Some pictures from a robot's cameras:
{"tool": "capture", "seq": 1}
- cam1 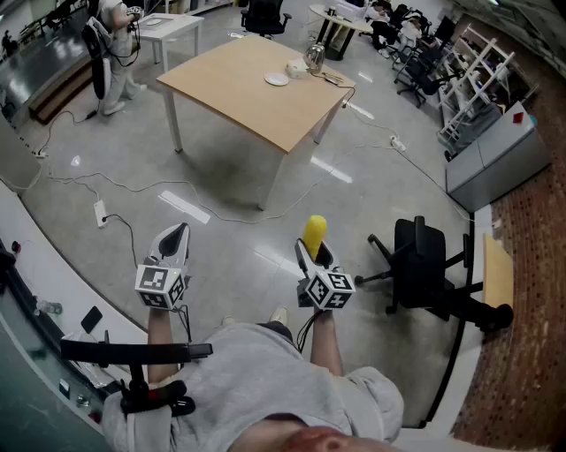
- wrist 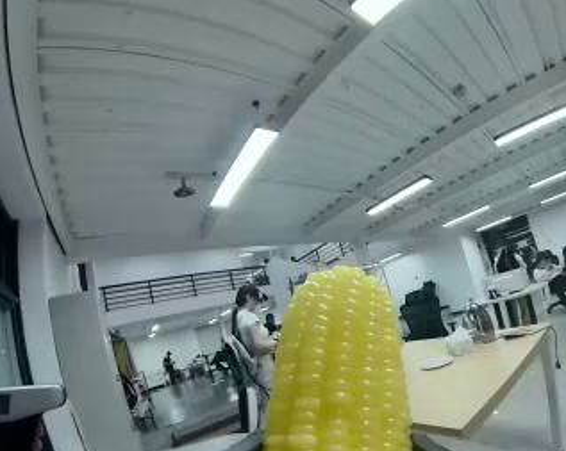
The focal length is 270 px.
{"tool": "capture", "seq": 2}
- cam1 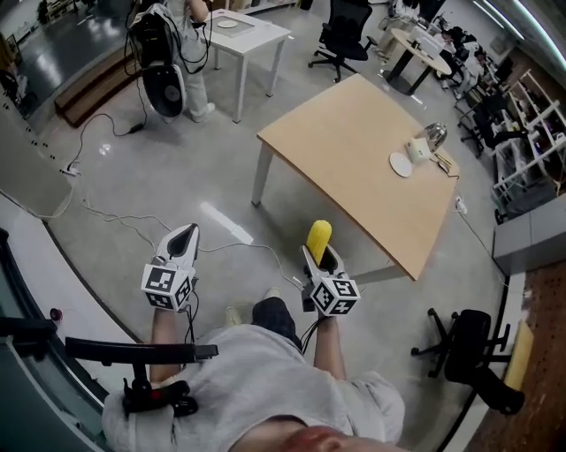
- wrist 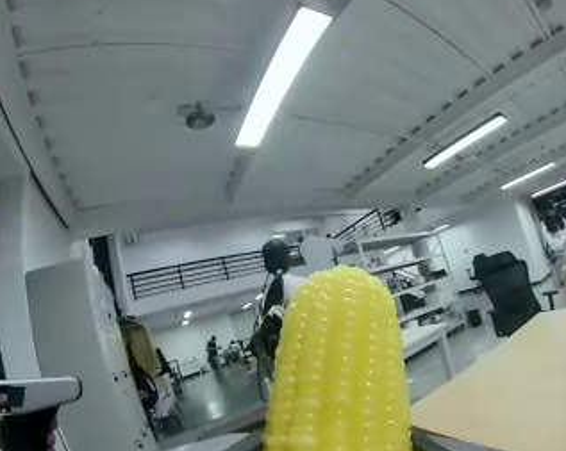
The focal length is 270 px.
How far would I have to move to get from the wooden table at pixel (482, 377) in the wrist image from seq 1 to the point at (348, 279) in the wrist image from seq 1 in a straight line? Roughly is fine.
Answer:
93cm
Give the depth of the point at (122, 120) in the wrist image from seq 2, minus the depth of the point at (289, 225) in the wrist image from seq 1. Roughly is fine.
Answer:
-300cm
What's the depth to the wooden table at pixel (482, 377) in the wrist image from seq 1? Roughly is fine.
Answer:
63cm
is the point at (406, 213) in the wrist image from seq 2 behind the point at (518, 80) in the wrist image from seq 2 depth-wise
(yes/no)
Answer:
yes
